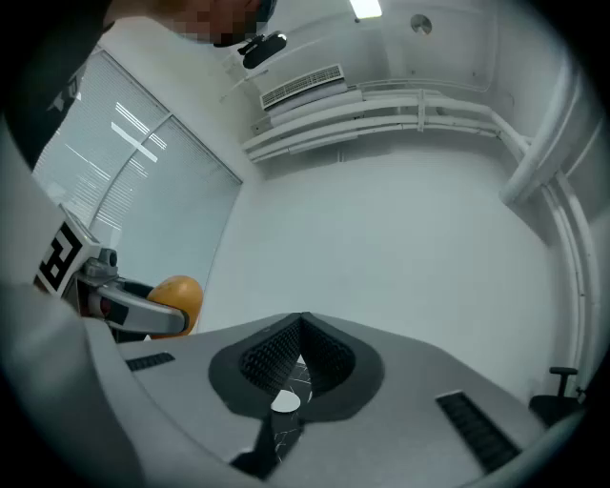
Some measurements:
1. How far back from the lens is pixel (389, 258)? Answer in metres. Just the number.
0.953
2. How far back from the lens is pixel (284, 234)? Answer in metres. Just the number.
1.441
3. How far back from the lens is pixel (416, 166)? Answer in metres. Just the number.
1.121
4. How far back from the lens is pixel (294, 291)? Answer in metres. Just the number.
1.157
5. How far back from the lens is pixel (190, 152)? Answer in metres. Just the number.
1.050
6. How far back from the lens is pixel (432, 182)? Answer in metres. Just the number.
1.000
